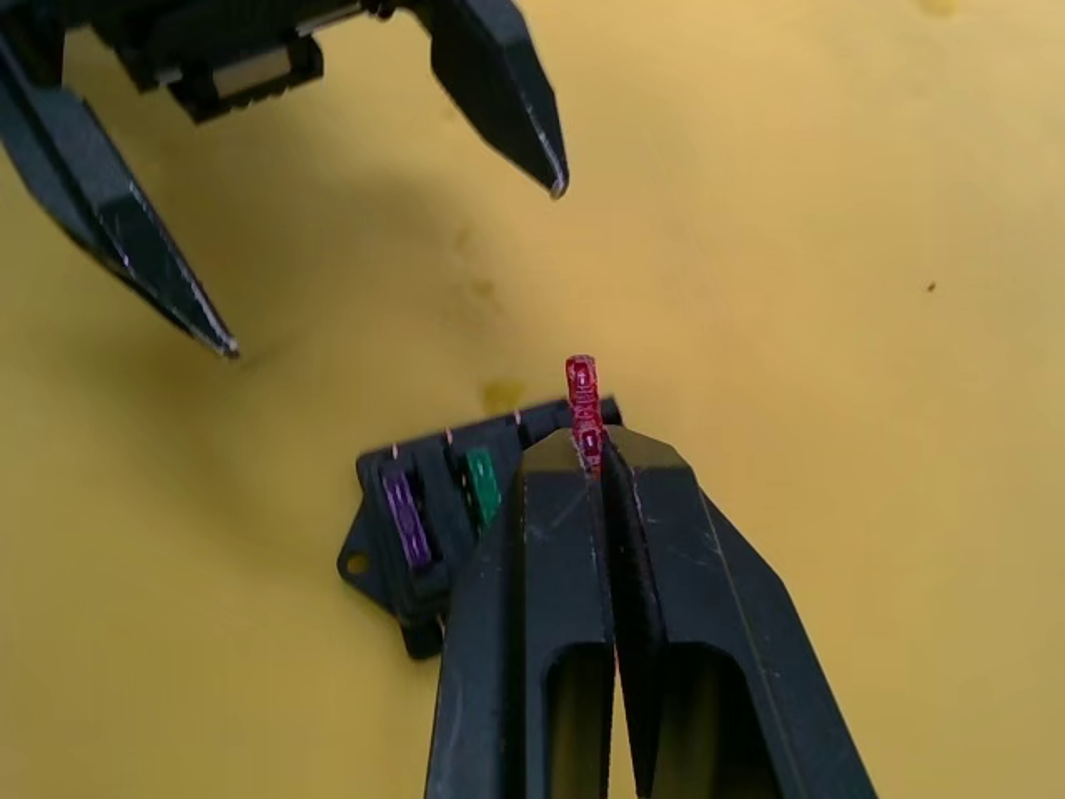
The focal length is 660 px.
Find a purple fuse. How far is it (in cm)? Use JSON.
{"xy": [393, 481], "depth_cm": 16.4}
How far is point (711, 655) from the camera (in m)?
0.06
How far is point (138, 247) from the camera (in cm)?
11.9
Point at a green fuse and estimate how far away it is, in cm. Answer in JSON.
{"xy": [478, 475], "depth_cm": 16.5}
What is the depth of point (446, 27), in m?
0.15
